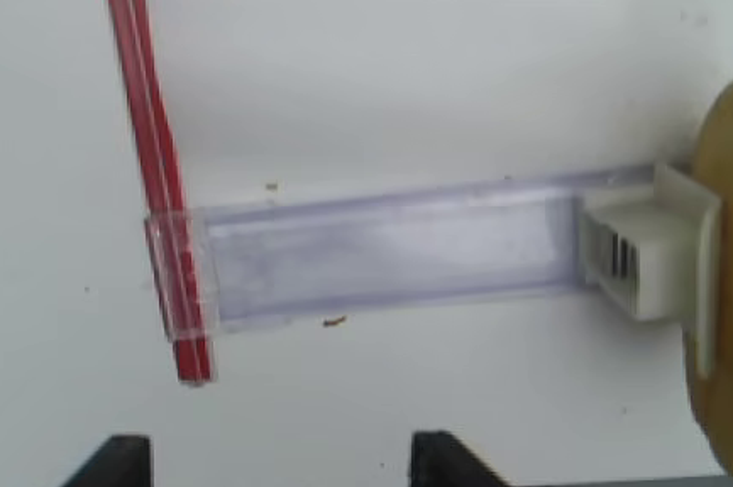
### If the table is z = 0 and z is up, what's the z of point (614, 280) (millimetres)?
28 millimeters

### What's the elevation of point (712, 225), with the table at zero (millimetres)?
49 millimeters

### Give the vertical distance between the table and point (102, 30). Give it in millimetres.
0 millimeters

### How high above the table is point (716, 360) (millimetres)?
55 millimeters

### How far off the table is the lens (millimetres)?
230 millimeters

